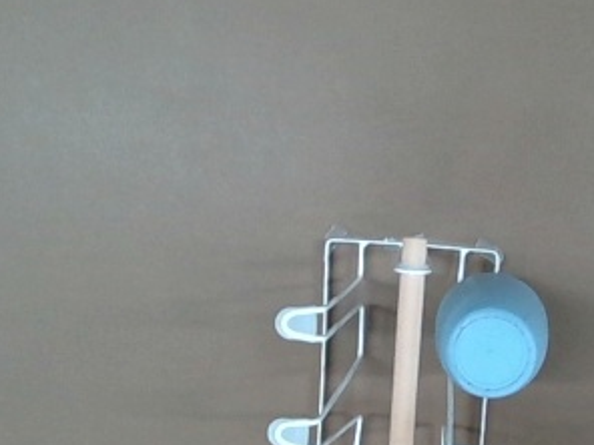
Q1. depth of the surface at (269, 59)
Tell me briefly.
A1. 609 mm, roughly.

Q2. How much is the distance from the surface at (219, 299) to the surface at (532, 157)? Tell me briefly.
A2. Roughly 266 mm in a straight line.

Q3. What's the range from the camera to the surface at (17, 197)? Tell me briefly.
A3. 642 mm or so.

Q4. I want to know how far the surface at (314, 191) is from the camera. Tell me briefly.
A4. Estimated at 607 mm.

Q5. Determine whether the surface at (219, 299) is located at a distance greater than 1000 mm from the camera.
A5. nope

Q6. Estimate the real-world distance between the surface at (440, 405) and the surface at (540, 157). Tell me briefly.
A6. Close to 209 mm.

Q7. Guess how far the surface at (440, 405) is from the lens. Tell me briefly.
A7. 597 mm, roughly.

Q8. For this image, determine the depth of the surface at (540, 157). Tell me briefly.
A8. It's about 580 mm away.

